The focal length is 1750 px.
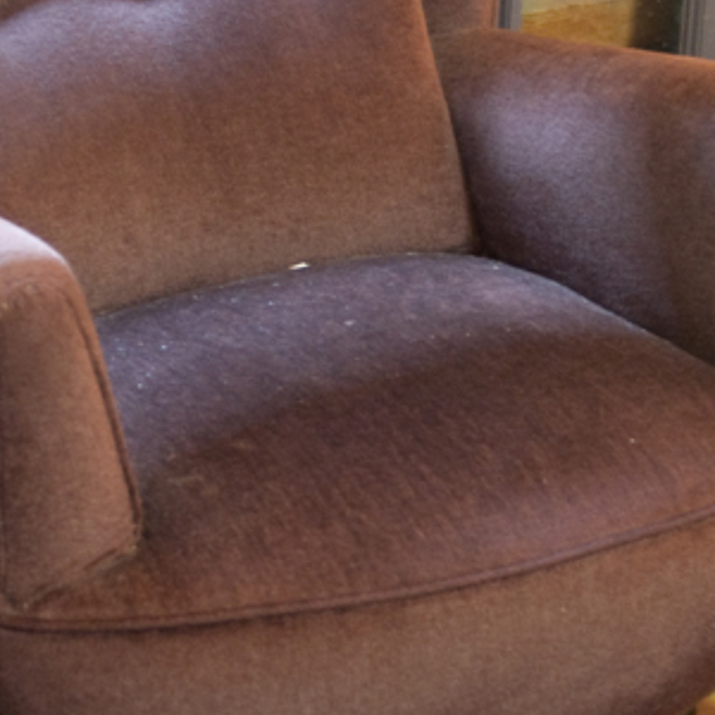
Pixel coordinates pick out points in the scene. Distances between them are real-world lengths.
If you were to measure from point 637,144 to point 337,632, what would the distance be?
478mm

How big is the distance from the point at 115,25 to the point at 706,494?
1.81 feet

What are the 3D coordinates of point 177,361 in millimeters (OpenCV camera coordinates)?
(-116, 2, 1125)

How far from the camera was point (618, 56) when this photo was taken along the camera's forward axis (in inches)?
51.2

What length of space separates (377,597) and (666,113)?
1.52 ft

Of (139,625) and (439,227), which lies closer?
(139,625)

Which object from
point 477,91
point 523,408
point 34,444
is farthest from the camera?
point 477,91

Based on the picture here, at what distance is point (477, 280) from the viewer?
1.27 metres

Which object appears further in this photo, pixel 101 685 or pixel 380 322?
pixel 380 322

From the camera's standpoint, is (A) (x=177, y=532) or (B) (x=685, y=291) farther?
(B) (x=685, y=291)

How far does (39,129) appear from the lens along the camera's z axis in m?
1.21

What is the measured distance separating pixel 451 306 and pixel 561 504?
25 cm

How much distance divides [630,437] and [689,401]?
0.23 ft

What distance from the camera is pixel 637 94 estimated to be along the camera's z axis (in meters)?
1.25

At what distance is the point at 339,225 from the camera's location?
52.6 inches

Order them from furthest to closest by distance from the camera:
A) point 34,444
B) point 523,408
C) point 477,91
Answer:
point 477,91
point 523,408
point 34,444

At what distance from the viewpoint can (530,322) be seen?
1.18 meters

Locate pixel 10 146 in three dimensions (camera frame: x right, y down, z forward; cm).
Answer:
(-24, -15, 119)

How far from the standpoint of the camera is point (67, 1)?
1256 millimetres

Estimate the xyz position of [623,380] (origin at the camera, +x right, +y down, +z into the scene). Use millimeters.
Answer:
(168, 14, 1112)

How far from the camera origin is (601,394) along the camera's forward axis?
3.58 ft

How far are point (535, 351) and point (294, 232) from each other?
0.86 feet

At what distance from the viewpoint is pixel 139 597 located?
2.97 ft
